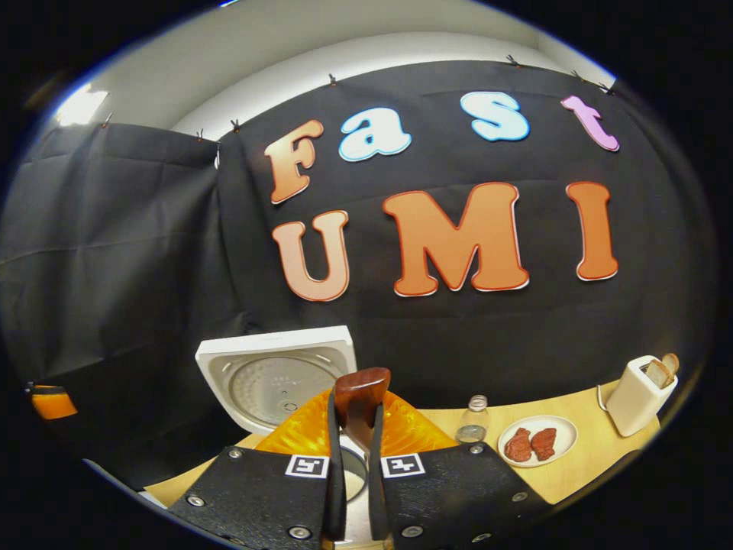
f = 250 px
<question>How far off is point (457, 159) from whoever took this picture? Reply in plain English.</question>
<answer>Point (457, 159) sits about 22.5 inches away.</answer>
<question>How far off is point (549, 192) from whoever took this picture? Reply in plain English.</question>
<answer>Point (549, 192) sits about 19.2 inches away.</answer>
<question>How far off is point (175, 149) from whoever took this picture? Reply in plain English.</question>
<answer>Point (175, 149) sits about 27.4 inches away.</answer>
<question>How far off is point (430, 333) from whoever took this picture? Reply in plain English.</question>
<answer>Point (430, 333) sits about 25.9 inches away.</answer>
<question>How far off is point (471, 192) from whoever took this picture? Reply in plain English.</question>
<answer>Point (471, 192) sits about 22.3 inches away.</answer>
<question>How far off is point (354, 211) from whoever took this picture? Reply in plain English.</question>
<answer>Point (354, 211) sits about 27.6 inches away.</answer>
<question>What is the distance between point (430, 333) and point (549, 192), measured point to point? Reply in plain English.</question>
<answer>Best guess: 22.2 inches.</answer>
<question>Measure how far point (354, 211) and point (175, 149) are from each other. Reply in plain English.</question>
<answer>Around 36.0 inches, point to point.</answer>
